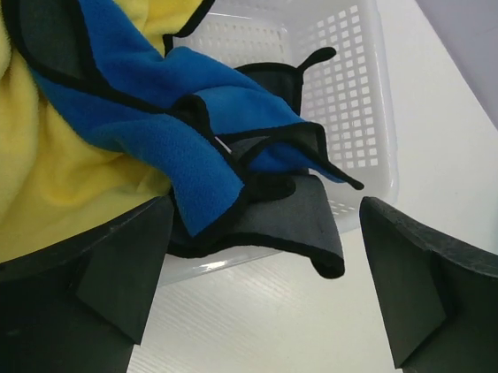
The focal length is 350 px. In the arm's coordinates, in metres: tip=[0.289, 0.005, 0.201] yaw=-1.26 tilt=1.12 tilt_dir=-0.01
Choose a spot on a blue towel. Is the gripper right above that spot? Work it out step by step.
Blue towel: at (111, 85)
Going straight down, the gripper lands at: (217, 206)
Error right in the image ≈ -0.048 m
Error up in the image ≈ 0.088 m
Image right, in the arm's axes = (cos(yaw), sin(yaw)) = (cos(-1.26), sin(-1.26)) = (0.306, -0.952)
Image up, in the arm's axes = (-sin(yaw), cos(yaw)) = (0.952, 0.306)
Move = error right × image right + error up × image up = -0.048 × (0.306, -0.952) + 0.088 × (0.952, 0.306) = (0.069, 0.073) m
Target = tip + move = (0.289, 0.005) + (0.069, 0.073) = (0.358, 0.078) m
Distance to move = √(0.069² + 0.073²) = 0.100 m
Lined up (within 0.02 m)? 0.100 ≥ 0.02, so no
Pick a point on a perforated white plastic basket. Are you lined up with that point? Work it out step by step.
Perforated white plastic basket: at (321, 5)
Going straight down, the gripper lands at: (217, 206)
Error right in the image ≈ 0.137 m
Error up in the image ≈ 0.205 m
Image right, in the arm's axes = (cos(yaw), sin(yaw)) = (cos(-1.26), sin(-1.26)) = (0.306, -0.952)
Image up, in the arm's axes = (-sin(yaw), cos(yaw)) = (0.952, 0.306)
Move = error right × image right + error up × image up = 0.137 × (0.306, -0.952) + 0.205 × (0.952, 0.306) = (0.237, -0.068) m
Target = tip + move = (0.289, 0.005) + (0.237, -0.068) = (0.526, -0.063) m
Distance to move = √(0.237² + (-0.068)²) = 0.247 m
Lined up (within 0.02 m)? 0.247 ≥ 0.02, so no
